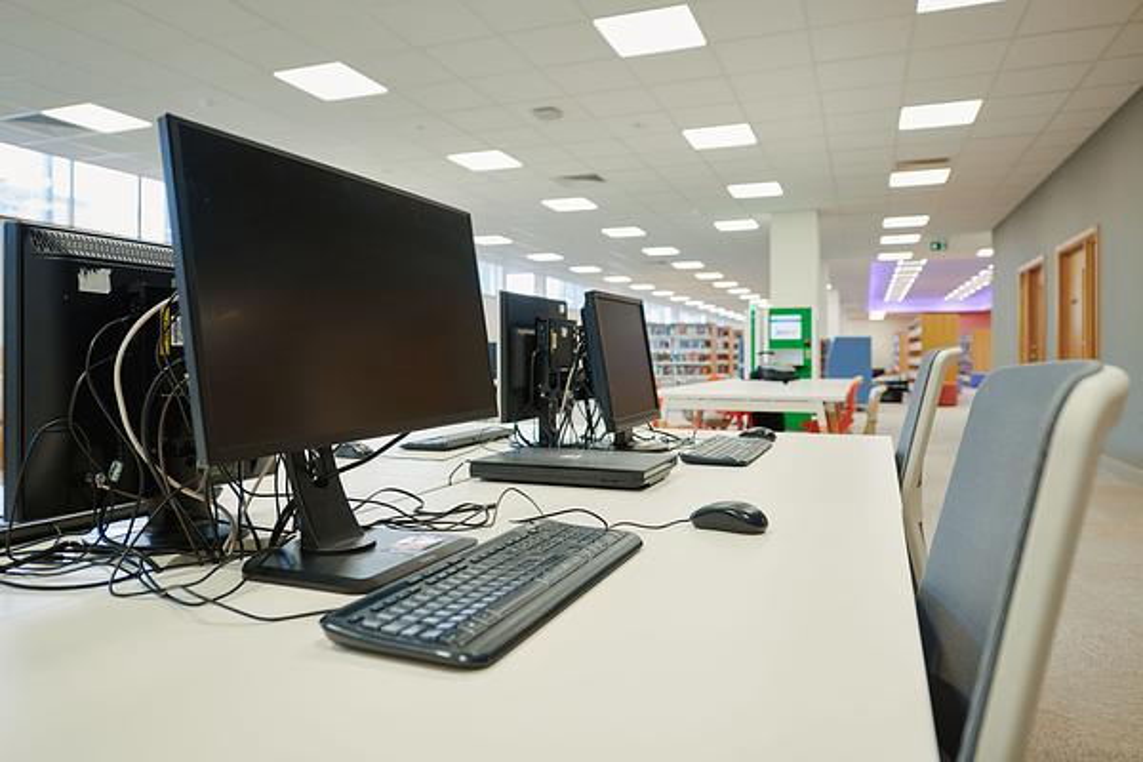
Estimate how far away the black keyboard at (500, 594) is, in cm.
75.4
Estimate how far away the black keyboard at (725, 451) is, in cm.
197.9
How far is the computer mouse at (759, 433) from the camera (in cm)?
242.0
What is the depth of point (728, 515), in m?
1.141
